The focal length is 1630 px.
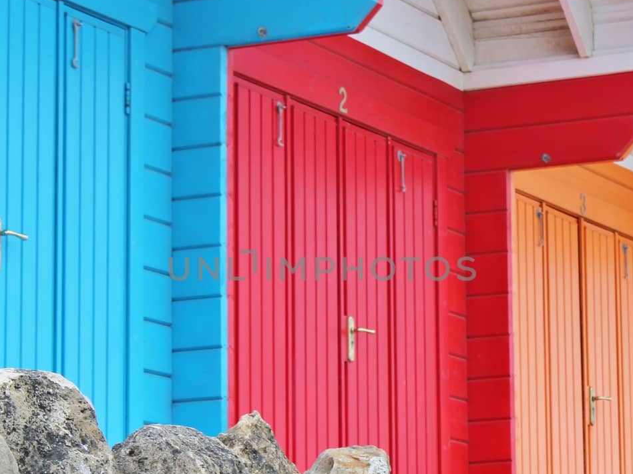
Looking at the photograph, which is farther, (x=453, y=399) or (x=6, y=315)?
(x=453, y=399)

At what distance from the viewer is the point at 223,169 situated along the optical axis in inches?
253

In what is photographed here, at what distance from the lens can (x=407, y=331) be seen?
8.02 meters

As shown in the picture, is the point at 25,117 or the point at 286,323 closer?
the point at 25,117

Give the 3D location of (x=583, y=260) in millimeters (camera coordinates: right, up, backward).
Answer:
(1592, -139, -9746)

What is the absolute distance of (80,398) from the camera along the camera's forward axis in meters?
3.05

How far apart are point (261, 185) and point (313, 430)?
1.13m

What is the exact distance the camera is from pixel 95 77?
6138mm

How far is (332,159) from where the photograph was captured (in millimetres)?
7507

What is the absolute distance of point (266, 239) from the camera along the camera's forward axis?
7.00 m

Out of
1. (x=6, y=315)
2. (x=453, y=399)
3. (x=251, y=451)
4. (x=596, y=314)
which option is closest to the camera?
(x=251, y=451)

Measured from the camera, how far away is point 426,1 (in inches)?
330

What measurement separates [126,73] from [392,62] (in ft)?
6.83

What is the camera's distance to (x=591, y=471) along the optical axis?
9653 millimetres

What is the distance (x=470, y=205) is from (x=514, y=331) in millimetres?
716

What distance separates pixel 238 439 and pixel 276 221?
3427 mm

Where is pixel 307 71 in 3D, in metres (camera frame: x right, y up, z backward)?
(-0.04, 0.74, -7.33)

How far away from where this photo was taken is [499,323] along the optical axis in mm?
8468

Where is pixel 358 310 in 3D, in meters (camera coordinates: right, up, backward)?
(0.20, -0.34, -7.64)

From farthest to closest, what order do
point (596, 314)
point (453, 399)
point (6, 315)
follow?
1. point (596, 314)
2. point (453, 399)
3. point (6, 315)

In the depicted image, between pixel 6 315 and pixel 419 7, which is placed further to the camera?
pixel 419 7

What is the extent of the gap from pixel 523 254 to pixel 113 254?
3.41 m

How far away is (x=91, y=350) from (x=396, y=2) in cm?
292
